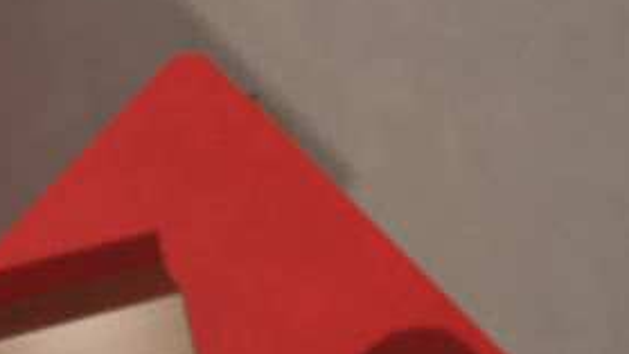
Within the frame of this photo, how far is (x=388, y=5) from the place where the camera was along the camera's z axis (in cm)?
124.6

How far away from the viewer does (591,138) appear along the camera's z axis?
4.432 feet

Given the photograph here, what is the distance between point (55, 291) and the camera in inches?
14.58

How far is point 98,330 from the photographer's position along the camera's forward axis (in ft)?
1.061

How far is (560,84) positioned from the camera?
132.9cm
